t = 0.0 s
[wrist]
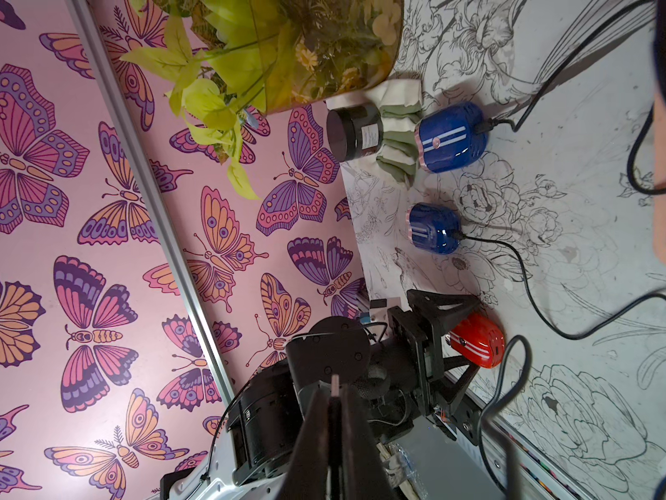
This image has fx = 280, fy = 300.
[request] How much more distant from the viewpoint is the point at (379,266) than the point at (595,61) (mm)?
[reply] Seen from the camera, the point at (379,266) lies further off than the point at (595,61) by about 410mm.
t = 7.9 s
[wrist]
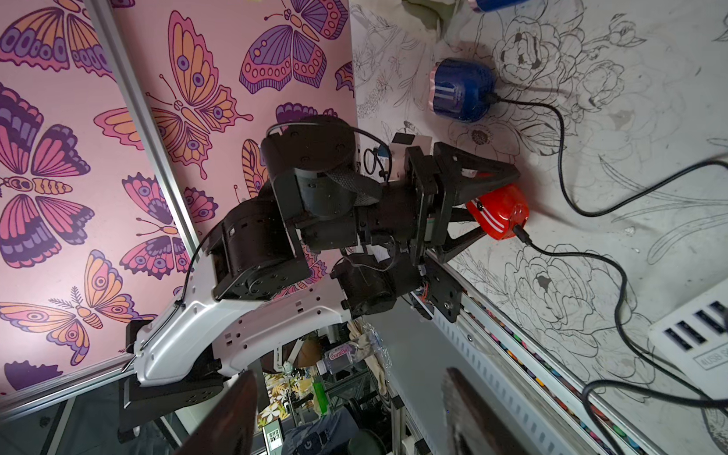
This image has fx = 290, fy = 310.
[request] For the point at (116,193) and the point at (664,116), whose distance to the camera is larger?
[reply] For the point at (116,193) versus the point at (664,116), the deeper object is the point at (116,193).
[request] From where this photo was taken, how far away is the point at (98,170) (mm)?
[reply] The point at (98,170) is at a depth of 527mm.
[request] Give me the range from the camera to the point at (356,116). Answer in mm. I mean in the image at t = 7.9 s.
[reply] From the look of it, the point at (356,116) is 697mm from the camera.
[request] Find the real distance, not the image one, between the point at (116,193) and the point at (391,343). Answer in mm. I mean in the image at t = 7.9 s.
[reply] In the real scene, the point at (116,193) and the point at (391,343) are separated by 703mm, point to point.
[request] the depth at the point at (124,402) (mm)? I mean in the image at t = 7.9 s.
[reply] In camera coordinates, the point at (124,402) has a depth of 304mm.
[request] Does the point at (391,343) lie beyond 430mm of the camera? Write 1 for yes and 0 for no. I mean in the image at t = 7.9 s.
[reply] 1
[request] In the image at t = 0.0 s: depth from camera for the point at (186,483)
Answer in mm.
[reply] The camera is separated from the point at (186,483) by 304mm.
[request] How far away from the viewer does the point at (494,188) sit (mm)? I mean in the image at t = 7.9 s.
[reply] Measured from the camera, the point at (494,188) is 271mm away.
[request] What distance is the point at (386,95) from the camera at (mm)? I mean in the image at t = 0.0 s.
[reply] The point at (386,95) is at a depth of 358mm.
